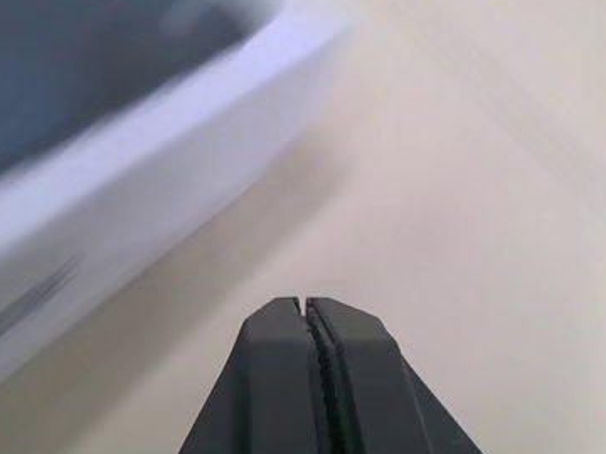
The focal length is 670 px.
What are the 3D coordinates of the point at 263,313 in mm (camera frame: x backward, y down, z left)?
(-86, 11, 5)

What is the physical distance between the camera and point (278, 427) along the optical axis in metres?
0.065

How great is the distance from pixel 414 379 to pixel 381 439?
0.038ft

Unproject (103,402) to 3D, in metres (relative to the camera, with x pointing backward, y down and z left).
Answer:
(-0.126, 0.035, 0.039)

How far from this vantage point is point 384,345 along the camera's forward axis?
7.7 cm

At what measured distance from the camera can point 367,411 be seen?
0.067 m

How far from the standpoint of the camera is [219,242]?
163 millimetres

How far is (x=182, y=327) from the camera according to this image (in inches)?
5.73

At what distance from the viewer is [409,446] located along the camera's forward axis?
65mm

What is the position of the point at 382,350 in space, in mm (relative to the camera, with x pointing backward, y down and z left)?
(-76, 14, -9)

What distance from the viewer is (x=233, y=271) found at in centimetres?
16.1

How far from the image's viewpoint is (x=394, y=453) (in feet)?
0.209

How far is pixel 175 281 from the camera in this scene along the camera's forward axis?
0.494 ft
